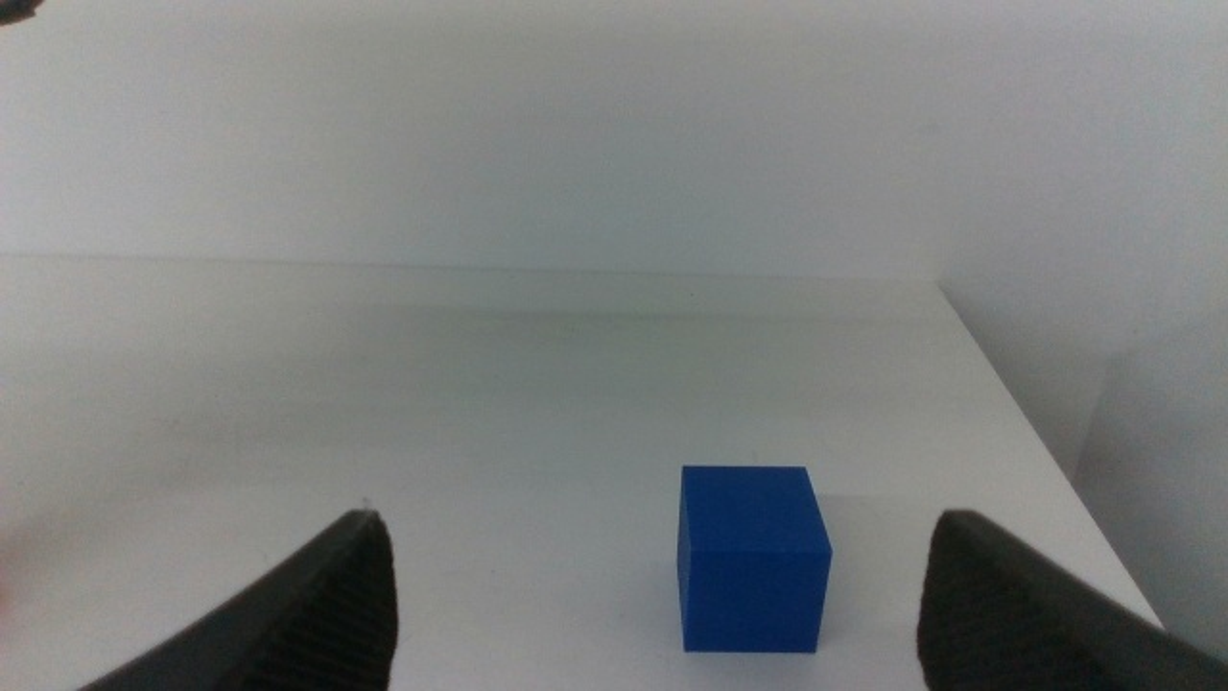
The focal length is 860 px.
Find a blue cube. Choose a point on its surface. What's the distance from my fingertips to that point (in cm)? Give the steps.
Where the fingertips would meet: pixel (654, 584), depth ≈ 11.9 cm
Blue cube: pixel (755, 557), depth ≈ 30.4 cm
Ahead = object depth − fingertip depth = 30.4 − 11.9 = 18.5 cm
Right of the fingertips ≈ 4.6 cm
Down from the fingertips ≈ 4.1 cm
Total distance = √(ahead² + right² + down²) = √(18.5² + 4.6² + 4.1²) = 19.5 cm
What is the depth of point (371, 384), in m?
0.502
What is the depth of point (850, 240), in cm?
62.8
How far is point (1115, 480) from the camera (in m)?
0.637
